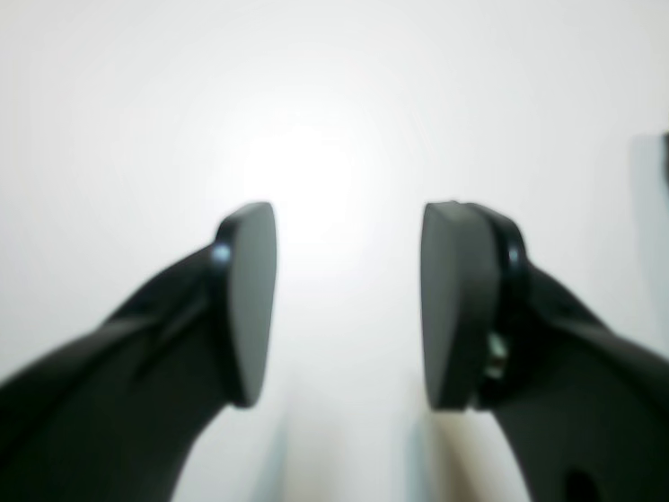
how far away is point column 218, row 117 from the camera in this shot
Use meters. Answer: The depth is 0.214 meters.
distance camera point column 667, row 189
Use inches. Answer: 7.4 inches or so.
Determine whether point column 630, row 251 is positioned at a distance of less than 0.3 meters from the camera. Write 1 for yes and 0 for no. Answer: 1
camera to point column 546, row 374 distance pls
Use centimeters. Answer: Estimated at 7.7 centimeters.
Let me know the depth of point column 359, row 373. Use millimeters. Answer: Approximately 172 millimeters.
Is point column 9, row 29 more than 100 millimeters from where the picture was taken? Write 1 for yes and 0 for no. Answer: 1
